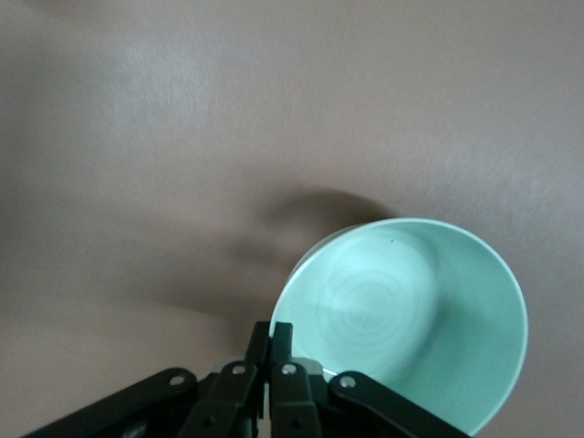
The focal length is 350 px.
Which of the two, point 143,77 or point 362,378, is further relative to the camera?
point 143,77

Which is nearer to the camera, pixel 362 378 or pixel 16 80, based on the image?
pixel 362 378

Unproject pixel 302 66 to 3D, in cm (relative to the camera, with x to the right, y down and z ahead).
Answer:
(0.4, -7.6, 17.0)

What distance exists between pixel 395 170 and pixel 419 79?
1.78 inches

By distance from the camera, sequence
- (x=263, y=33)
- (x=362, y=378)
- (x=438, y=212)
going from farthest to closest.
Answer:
1. (x=438, y=212)
2. (x=263, y=33)
3. (x=362, y=378)

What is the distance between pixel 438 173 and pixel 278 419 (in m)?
0.144

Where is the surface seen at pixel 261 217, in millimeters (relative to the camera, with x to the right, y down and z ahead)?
(-17, -3, 185)

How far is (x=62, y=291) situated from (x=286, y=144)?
0.144m

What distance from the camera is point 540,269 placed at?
0.645ft

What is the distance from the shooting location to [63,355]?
0.648 feet

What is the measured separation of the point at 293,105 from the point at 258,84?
0.064 ft

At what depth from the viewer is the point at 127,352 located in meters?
0.199

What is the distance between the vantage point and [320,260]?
18.1 centimetres

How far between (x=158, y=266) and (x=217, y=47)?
0.115 metres

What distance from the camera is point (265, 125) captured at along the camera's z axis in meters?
0.175

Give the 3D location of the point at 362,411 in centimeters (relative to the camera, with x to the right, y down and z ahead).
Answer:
(1.9, 5.3, 9.9)

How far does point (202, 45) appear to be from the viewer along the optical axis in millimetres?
166

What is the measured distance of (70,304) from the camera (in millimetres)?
191

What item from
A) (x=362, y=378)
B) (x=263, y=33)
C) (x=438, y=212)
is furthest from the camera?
(x=438, y=212)

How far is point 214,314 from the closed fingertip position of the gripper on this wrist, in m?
0.048

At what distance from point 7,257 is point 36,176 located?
1.87 inches

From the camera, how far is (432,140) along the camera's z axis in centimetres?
17.9

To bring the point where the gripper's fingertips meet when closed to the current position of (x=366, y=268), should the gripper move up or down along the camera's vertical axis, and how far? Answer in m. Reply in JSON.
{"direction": "up", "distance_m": 0.038}

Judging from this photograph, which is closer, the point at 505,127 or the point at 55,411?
the point at 505,127

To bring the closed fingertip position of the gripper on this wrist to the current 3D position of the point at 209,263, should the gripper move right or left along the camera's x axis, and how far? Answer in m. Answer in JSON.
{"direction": "left", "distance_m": 0.035}

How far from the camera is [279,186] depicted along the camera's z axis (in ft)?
0.596

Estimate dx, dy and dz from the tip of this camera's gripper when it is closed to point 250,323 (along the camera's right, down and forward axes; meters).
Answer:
(-0.014, -0.006, 0.033)
